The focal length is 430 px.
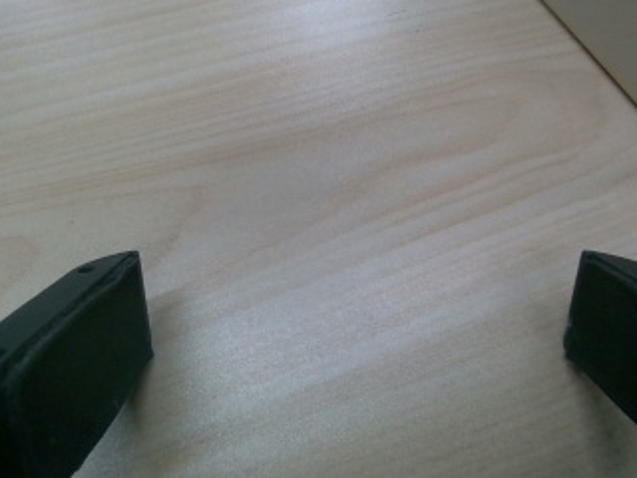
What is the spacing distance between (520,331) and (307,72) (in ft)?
0.411

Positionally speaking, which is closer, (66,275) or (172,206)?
(66,275)

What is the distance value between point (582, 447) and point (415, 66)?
0.476 feet

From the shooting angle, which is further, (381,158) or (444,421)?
(381,158)

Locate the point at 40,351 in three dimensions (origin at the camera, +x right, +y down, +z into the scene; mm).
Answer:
(-40, 16, 61)

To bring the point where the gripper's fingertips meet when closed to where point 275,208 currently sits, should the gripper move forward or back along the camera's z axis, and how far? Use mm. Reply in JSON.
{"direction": "forward", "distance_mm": 33}

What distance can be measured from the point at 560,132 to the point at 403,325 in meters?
0.100

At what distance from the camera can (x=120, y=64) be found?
18.0 cm

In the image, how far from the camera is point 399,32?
189 millimetres

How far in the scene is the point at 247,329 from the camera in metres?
0.128

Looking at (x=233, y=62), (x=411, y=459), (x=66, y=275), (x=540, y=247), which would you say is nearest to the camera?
(x=66, y=275)

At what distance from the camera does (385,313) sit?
13.0cm

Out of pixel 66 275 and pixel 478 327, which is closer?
pixel 66 275

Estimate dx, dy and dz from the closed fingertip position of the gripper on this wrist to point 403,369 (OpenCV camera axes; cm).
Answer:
(1.6, 2.9, 0.9)

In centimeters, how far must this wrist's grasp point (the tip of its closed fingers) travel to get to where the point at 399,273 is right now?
2.8

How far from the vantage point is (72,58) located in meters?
0.182

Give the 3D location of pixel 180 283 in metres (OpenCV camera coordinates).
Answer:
(-0.043, 0.014, 0.134)

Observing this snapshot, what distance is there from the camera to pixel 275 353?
0.124 m

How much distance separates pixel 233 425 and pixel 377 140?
0.107 m

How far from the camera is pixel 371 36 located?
18.8 cm

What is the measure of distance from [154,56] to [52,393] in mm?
159

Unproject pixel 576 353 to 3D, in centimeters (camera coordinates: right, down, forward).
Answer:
(6.1, 2.7, 10.2)

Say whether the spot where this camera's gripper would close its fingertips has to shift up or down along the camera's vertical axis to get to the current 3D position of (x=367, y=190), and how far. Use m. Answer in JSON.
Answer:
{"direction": "up", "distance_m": 0.024}

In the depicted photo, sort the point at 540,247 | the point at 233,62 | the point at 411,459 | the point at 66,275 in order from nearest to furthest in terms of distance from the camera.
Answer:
the point at 66,275 → the point at 411,459 → the point at 540,247 → the point at 233,62

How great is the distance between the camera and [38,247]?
141mm

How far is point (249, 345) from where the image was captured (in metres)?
0.125

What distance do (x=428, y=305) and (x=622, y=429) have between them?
57 mm
